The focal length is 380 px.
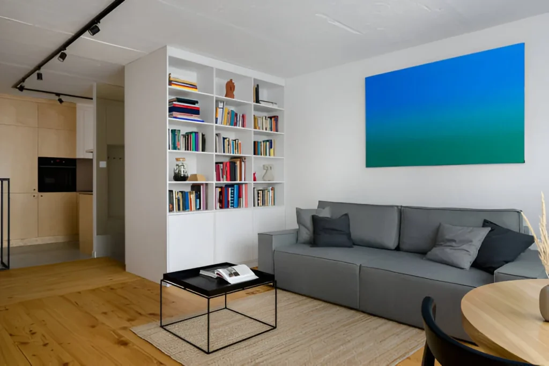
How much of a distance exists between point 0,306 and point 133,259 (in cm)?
145

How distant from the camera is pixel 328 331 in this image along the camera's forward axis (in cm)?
288

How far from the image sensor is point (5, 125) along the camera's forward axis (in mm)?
6539

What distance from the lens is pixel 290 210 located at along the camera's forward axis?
5.50 meters

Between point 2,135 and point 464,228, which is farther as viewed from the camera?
point 2,135

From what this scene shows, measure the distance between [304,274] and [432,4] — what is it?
8.55 feet

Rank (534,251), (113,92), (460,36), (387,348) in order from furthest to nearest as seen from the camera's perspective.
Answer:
(113,92) > (460,36) > (534,251) > (387,348)

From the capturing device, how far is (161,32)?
148 inches

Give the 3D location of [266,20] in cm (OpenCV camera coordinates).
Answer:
(-8, -148, 348)

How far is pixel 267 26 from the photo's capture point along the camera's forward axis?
3.63 metres

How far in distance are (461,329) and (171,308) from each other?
235 centimetres

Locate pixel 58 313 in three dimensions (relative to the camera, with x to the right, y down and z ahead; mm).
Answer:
(-1852, 1123, 3299)

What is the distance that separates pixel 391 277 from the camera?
3.03m

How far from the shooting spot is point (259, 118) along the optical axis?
17.6ft

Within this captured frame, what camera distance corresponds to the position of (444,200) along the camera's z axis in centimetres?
396

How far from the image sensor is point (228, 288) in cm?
266

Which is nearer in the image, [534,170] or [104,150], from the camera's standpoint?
[534,170]

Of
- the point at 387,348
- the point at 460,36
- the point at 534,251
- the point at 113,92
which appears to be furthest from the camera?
the point at 113,92

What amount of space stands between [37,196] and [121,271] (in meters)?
3.24

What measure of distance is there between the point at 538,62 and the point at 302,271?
9.33 feet

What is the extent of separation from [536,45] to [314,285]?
116 inches

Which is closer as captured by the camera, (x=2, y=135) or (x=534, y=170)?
(x=534, y=170)

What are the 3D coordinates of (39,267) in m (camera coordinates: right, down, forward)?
(-3.10, 1.11, 5.07)
